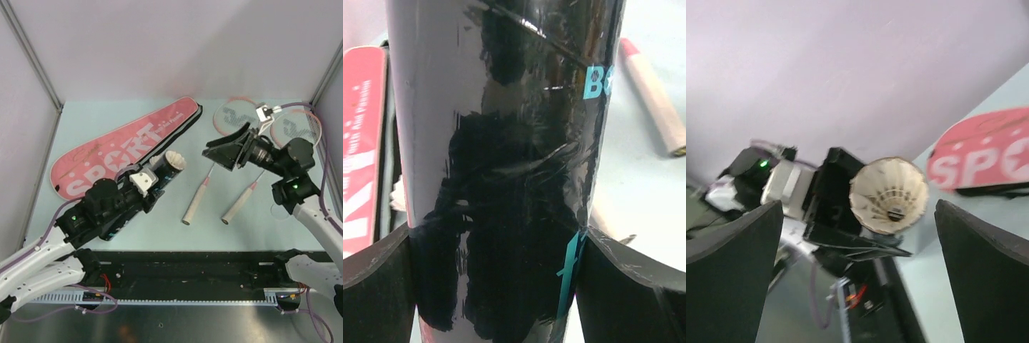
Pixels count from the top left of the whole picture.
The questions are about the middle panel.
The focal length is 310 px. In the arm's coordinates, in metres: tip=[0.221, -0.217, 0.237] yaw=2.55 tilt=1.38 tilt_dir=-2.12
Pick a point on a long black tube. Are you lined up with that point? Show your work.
Long black tube: at (500, 156)
Where the gripper would land if lowered straight down: (499, 225)
Error right in the image ~ 0.017 m
Error up in the image ~ -0.006 m, ignoring height (the point only appears above the landing spot because of the viewpoint)
Image right, in the arm's axes = (cos(yaw), sin(yaw)) = (cos(2.55), sin(2.55)) = (-0.830, 0.558)
Image up, in the arm's axes = (-sin(yaw), cos(yaw)) = (-0.558, -0.830)
Move = error right * image right + error up * image up = 0.017 * (-0.830, 0.558) + (-0.006) * (-0.558, -0.830) = (-0.011, 0.014) m
Goal = tip + move = (0.221, -0.217) + (-0.011, 0.014) = (0.210, -0.203) m
Distance to move = sqrt((-0.011)**2 + 0.014**2) = 0.018 m
Lined up (within 0.02 m)? 0.018 < 0.02, so yes
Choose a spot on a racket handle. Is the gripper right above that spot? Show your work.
Racket handle: at (656, 101)
Where the gripper would land if lowered straight down: (499, 225)
Error right in the image ~ 0.158 m
Error up in the image ~ 0.224 m
Image right, in the arm's axes = (cos(yaw), sin(yaw)) = (cos(2.55), sin(2.55)) = (-0.830, 0.558)
Image up, in the arm's axes = (-sin(yaw), cos(yaw)) = (-0.558, -0.830)
Move = error right * image right + error up * image up = 0.158 * (-0.830, 0.558) + 0.224 * (-0.558, -0.830) = (-0.256, -0.098) m
Goal = tip + move = (0.221, -0.217) + (-0.256, -0.098) = (-0.035, -0.315) m
Distance to move = sqrt((-0.256)**2 + (-0.098)**2) = 0.274 m
Lined up (within 0.02 m)? 0.274 >= 0.02, so no
